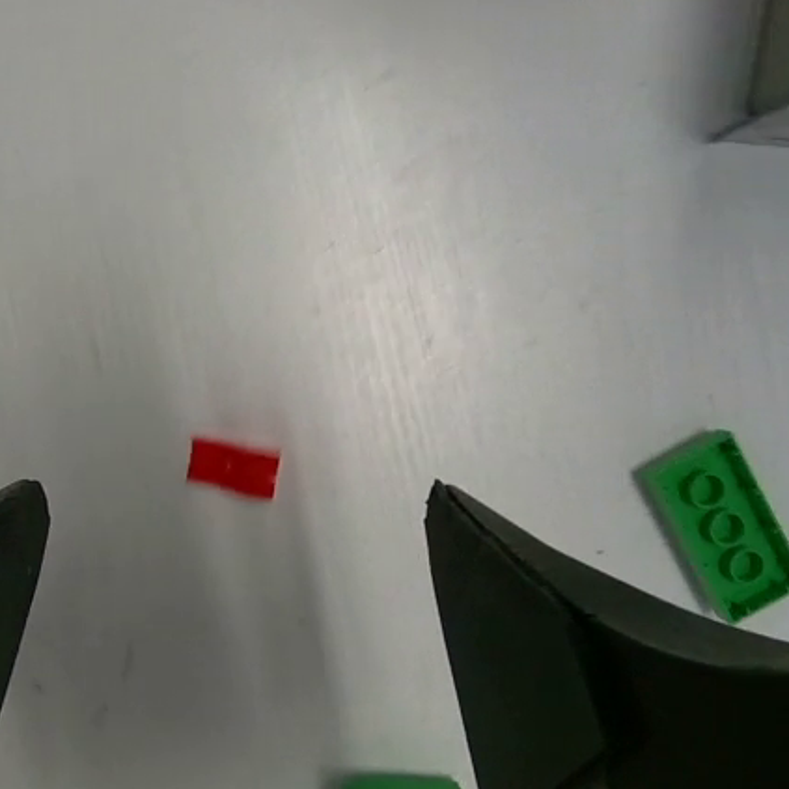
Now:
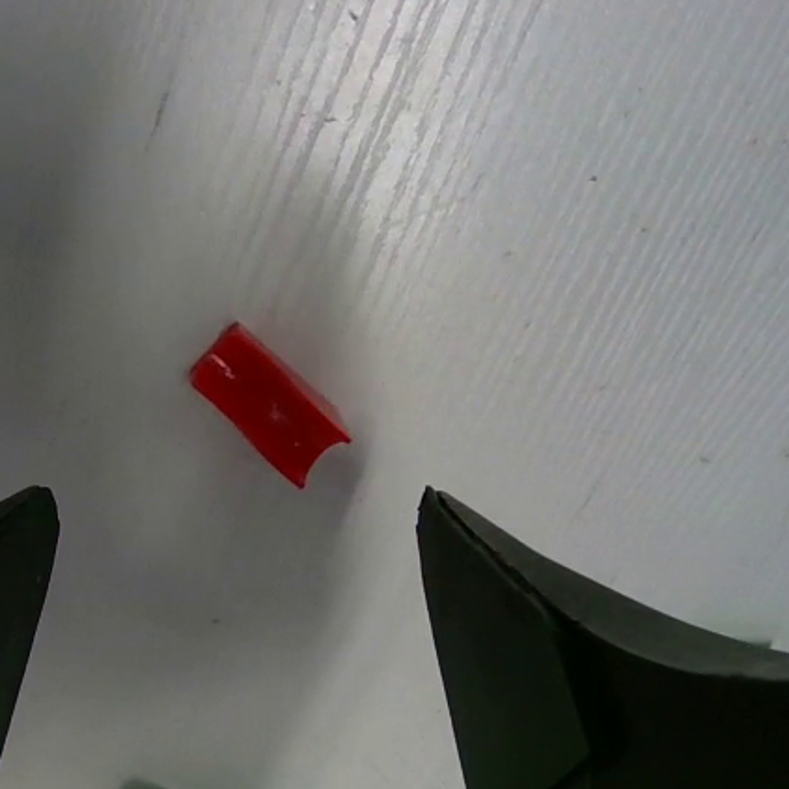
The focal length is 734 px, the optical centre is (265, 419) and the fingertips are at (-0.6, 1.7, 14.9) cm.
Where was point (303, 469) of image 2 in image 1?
[267, 488]
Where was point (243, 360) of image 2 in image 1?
[205, 450]
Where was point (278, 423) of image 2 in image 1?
[232, 469]
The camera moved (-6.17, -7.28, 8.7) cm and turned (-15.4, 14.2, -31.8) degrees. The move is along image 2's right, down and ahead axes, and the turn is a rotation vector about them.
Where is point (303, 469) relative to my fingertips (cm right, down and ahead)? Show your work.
In image 1: (267, 488)
Lens distortion: small
With the camera's turn undone = (267, 488) rotated by (15.4, -14.2, 31.8) degrees = (105, 236)
Parallax in y = 236 - 469 = -233 px
Pixels from centre = 236 - 419 = -183 px
Depth = (focal length * move down - pixels from centre * move ahead) / parallax = (734 * (-7.28) - (-183) * 8.7) / (-233) = (-5343.52 - (-1592.1)) / (-233) = -3751.42 / (-233) = 16.1 cm
Right of the camera = (x - centre x) * depth / focal length = (303 - 265) * 16.1 / 734 = 0.8 cm
Down from the camera = (y - centre y) * depth / focal length = (469 - 419) * 16.1 / 734 = 1.1 cm
From the fingertips = (right, down, depth) - fingertips = (0.8, 1.1, 16.1) - (-0.6, 1.7, 14.9) = (1.4, -0.6, 1.2) cm
Would the fingertips close on that exact spot? maybe
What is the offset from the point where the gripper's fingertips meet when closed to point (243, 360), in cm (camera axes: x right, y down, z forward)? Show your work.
In image 1: (205, 450)
Lens distortion: small
With the camera's turn undone = (205, 450) rotated by (15.4, -14.2, 31.8) degrees = (67, 163)
Parallax in y = 163 - 360 = -197 px
Pixels from centre = 163 - 419 = -256 px
Depth = (focal length * move down - pixels from centre * move ahead) / parallax = (734 * (-7.28) - (-256) * 8.7) / (-197) = (-5343.52 - (-2227.2)) / (-197) = -3116.32 / (-197) = 15.8 cm
Right of the camera = (x - centre x) * depth / focal length = (243 - 265) * 15.8 / 734 = -0.5 cm
Down from the camera = (y - centre y) * depth / focal length = (360 - 419) * 15.8 / 734 = -1.3 cm
From the fingertips = (right, down, depth) - fingertips = (-0.5, -1.3, 15.8) - (-0.6, 1.7, 14.9) = (0.1, -3.0, 0.9) cm
Would the fingertips close on that exact spot? no
